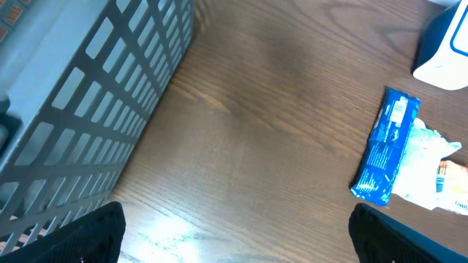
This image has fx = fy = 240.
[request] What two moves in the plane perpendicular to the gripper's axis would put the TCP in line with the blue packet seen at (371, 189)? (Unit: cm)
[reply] right 20.9 cm, then down 16.7 cm
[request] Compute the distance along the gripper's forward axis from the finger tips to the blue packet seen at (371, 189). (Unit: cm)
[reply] 21.7 cm
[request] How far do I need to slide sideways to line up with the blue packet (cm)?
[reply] right 20.9 cm
